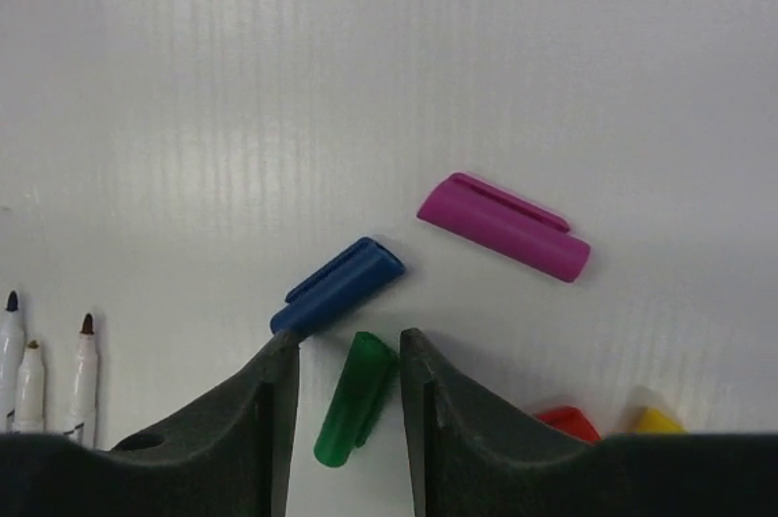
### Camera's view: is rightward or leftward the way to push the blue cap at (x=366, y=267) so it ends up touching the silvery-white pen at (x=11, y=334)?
leftward

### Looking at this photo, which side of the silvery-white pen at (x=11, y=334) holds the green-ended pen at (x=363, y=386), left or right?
right

